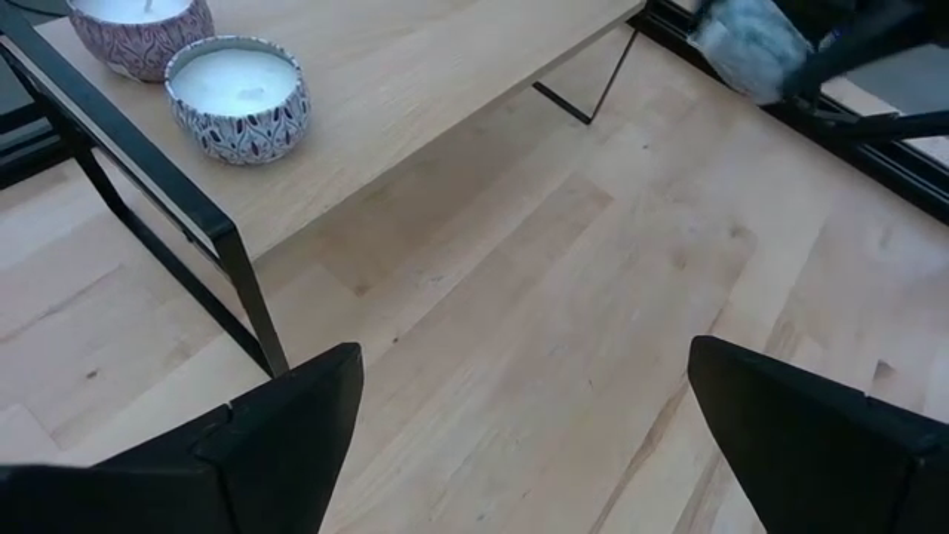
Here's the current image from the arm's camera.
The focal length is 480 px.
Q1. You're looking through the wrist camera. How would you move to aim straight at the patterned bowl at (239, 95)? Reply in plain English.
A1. 12.5 cm to the left and 5.7 cm up.

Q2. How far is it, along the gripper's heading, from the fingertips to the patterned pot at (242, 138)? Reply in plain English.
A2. 13.1 cm ahead.

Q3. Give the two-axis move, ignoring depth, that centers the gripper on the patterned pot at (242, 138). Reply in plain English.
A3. I'd say 12.0 cm to the left and 3.8 cm up.

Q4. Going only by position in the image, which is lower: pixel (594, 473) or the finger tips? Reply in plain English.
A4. In the image, pixel (594, 473) appears lower than the finger tips.

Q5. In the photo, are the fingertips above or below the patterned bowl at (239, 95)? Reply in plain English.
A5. The fingertips appear below the patterned bowl at (239, 95) in the photo.

